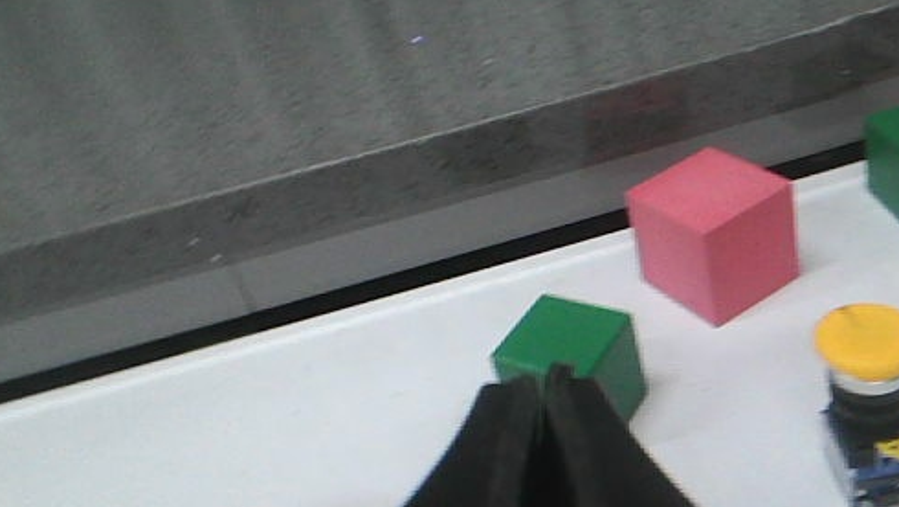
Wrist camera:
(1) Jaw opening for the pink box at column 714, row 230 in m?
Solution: About 0.091 m.
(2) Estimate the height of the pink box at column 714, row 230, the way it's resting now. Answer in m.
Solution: About 0.059 m.
